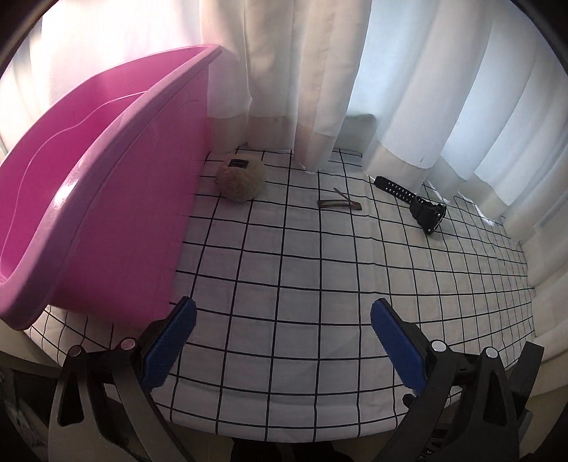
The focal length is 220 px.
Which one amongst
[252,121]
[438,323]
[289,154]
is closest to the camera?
[438,323]

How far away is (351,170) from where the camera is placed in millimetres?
353

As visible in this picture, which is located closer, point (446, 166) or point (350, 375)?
point (350, 375)

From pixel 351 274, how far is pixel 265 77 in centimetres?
28.5

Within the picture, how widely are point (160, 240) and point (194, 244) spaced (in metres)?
0.075

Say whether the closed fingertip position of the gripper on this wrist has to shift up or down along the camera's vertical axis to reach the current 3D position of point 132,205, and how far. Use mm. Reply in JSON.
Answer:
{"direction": "up", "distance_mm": 58}

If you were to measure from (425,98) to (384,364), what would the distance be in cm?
33.5

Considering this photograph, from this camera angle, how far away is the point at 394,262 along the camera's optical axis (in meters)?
0.275

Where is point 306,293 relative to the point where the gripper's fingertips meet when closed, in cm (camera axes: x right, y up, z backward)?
(2.6, -2.3, -10.9)

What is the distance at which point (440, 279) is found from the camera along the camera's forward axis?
0.272 metres

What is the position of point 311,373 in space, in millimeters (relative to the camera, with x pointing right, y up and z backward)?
(29, -136, -194)

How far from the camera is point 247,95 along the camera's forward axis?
26.3 cm

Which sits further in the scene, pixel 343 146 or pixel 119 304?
pixel 343 146

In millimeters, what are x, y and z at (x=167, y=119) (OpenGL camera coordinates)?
(-93, 97, -137)

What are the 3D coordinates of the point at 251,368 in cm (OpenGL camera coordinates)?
(-3.2, -12.7, -19.0)

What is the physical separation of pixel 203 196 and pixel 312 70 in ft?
0.737

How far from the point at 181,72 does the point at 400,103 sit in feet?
0.913

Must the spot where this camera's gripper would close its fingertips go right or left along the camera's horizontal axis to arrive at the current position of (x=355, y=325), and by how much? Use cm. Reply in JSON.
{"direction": "right", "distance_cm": 8.3}

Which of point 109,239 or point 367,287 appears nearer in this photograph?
point 109,239

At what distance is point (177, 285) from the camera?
22.1 cm

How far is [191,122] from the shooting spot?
0.205m

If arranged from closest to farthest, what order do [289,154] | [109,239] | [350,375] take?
[109,239]
[350,375]
[289,154]

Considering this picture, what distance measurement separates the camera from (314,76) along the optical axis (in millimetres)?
215

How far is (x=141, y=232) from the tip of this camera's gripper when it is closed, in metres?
0.111

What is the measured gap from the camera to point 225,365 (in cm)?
18.7

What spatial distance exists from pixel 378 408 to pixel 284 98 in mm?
419

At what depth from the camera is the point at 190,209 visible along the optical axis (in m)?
0.265
